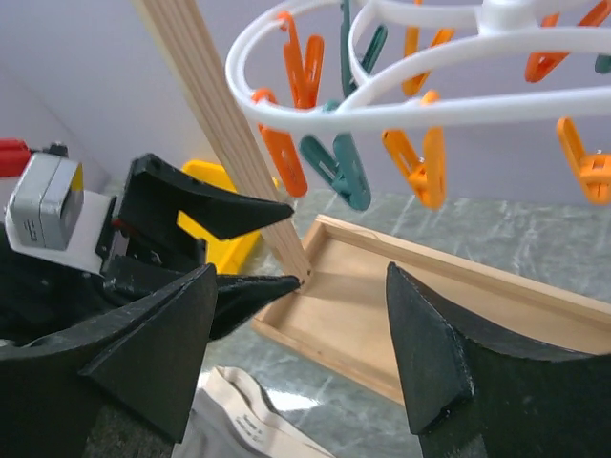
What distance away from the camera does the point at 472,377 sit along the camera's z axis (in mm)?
67

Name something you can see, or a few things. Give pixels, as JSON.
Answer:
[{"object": "ring", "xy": [401, 106]}]

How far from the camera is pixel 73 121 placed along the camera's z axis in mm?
858

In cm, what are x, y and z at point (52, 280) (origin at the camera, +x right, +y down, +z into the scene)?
(-16.8, 3.4, 24.0)

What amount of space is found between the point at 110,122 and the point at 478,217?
79.0 centimetres

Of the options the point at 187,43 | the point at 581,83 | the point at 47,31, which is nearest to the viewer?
the point at 187,43

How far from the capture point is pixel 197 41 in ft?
1.040

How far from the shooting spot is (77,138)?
0.907 metres

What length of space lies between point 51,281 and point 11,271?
0.021 metres

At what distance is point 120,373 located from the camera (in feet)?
0.253

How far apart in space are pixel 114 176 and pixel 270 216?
0.844m

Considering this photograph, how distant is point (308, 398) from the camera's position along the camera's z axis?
558 mm

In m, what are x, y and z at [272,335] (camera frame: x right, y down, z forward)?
(-0.061, 0.166, 0.574)

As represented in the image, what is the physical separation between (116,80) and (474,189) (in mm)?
704

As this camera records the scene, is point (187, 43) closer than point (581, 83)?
Yes

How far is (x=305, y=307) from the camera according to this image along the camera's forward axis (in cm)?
63.8

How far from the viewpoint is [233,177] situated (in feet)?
1.390

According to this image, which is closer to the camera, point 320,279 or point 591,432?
point 591,432
